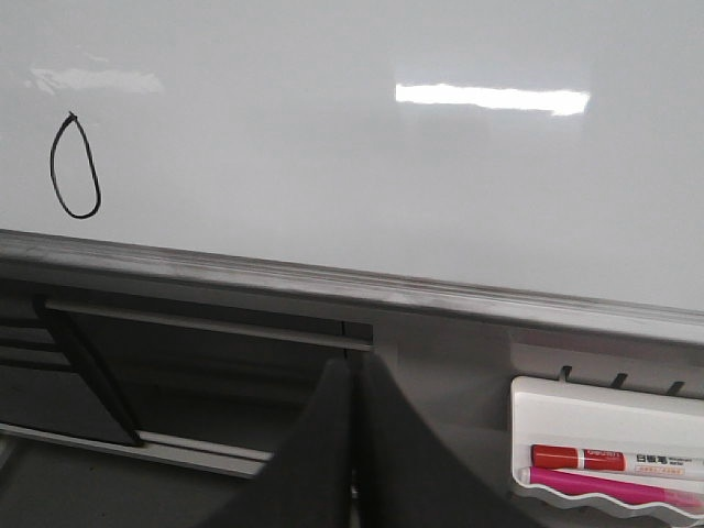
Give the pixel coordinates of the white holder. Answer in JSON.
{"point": [605, 441]}
